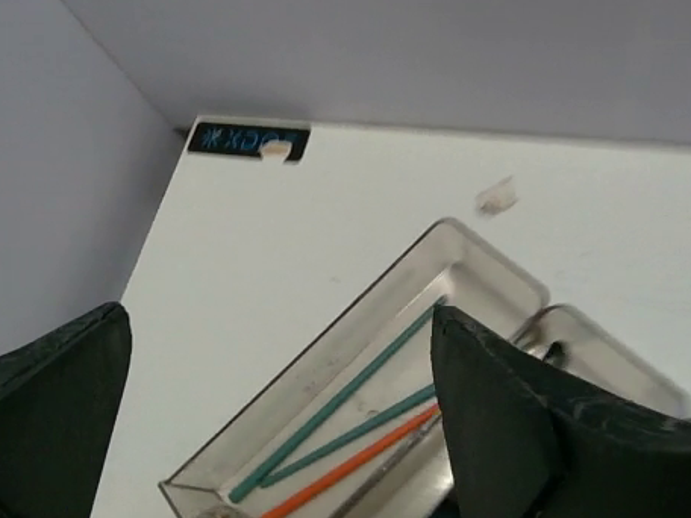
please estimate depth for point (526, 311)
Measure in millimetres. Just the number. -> 362
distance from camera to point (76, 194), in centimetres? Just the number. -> 45.6
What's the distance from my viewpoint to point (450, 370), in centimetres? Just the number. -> 13.1
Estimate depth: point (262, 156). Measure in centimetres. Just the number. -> 48.2
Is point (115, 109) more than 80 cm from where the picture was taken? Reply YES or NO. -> NO.
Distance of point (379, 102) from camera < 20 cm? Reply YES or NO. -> NO.
